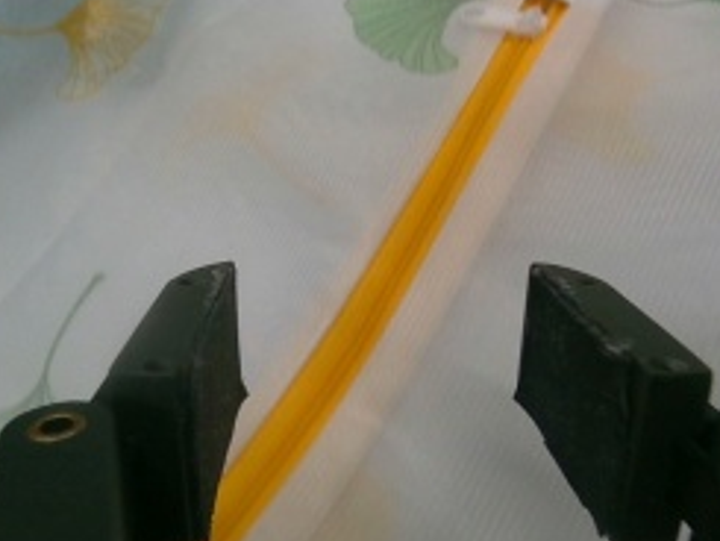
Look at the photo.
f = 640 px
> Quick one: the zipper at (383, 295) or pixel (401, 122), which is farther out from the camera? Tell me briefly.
That would be pixel (401, 122).
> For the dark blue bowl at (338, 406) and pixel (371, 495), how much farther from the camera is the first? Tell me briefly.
I don't see any dark blue bowl in this image.
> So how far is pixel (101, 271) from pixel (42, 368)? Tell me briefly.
I get 2.8 centimetres.
